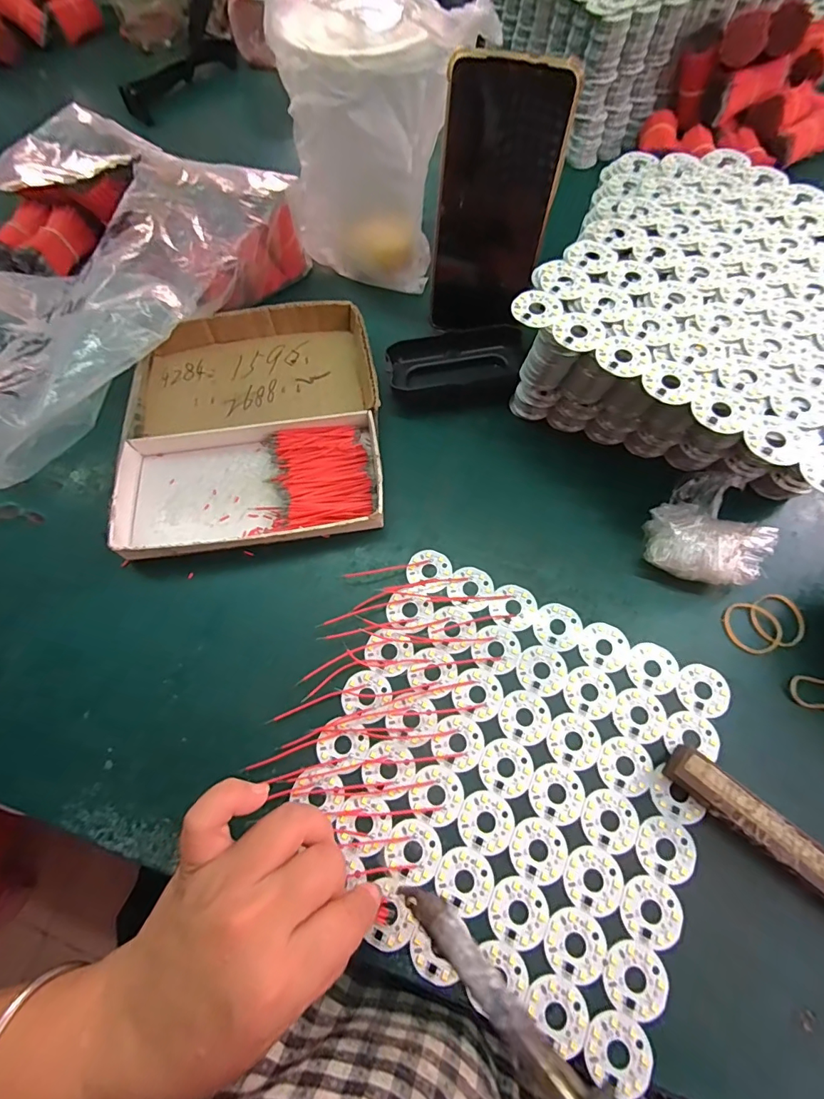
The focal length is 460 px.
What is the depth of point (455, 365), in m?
0.372
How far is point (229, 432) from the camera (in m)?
0.348
